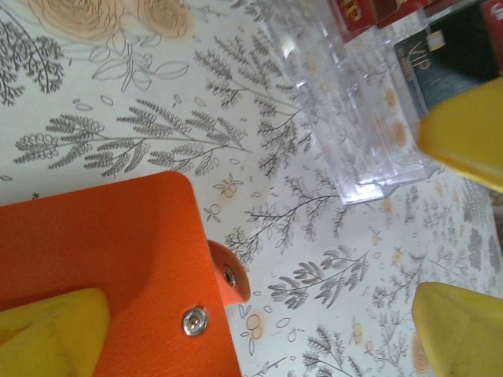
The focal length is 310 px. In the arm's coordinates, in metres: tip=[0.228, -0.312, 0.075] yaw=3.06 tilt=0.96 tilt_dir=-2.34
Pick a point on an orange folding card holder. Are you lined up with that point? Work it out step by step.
Orange folding card holder: at (77, 241)
Where the gripper would land if lowered straight down: (170, 289)
Gap right in the image ≈ -0.046 m
Gap up in the image ≈ 0.018 m
Image right, in the arm's axes = (cos(yaw), sin(yaw)) = (cos(3.06), sin(3.06)) = (-0.997, 0.082)
Image up, in the arm's axes = (-sin(yaw), cos(yaw)) = (-0.082, -0.997)
Move = gap right * image right + gap up * image up = -0.046 * (-0.997, 0.082) + 0.018 * (-0.082, -0.997) = (0.044, -0.022) m
New position = tip + move = (0.228, -0.312) + (0.044, -0.022) = (0.272, -0.334) m
Length of the move = sqrt(0.044^2 + (-0.022)^2) = 0.049 m
Lined up (within 0.02 m)? 0.049 >= 0.02, so no
